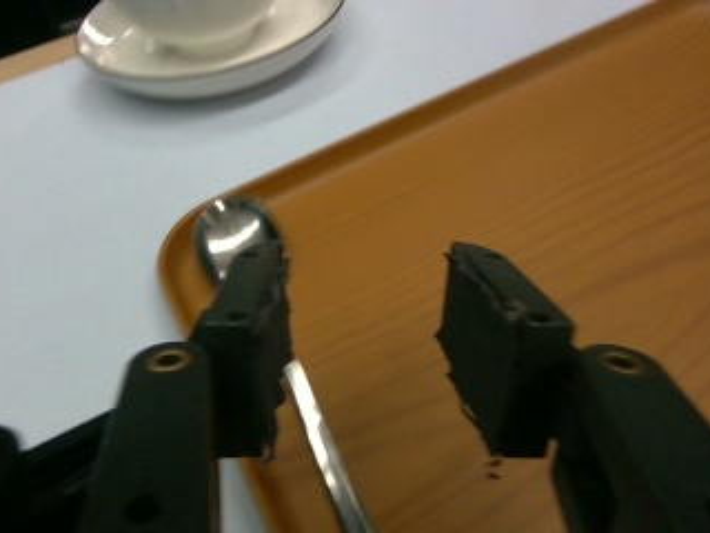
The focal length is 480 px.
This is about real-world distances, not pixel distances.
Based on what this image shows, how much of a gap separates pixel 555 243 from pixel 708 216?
0.213ft

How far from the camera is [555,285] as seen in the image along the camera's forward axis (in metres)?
0.194

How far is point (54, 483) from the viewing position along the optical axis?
0.062m

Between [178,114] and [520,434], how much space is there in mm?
278

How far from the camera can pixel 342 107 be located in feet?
0.927

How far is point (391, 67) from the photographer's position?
0.305m

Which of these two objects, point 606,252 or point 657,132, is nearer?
point 606,252

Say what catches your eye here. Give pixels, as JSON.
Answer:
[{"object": "spoon", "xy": [234, 238]}]

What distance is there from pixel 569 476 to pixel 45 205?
0.273 meters

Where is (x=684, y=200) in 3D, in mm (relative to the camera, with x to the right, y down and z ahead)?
(141, -28, 216)

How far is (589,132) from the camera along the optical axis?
247 mm

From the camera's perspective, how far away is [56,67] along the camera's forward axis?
34.3 centimetres

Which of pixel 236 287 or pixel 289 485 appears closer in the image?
pixel 236 287

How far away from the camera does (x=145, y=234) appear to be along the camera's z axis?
0.230 m

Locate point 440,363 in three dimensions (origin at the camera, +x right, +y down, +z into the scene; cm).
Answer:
(3.0, 3.5, 17.6)

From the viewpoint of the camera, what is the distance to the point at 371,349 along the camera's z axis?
181 millimetres

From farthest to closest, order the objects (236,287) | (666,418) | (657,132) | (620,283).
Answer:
1. (657,132)
2. (620,283)
3. (236,287)
4. (666,418)

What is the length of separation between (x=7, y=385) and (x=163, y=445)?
0.176m
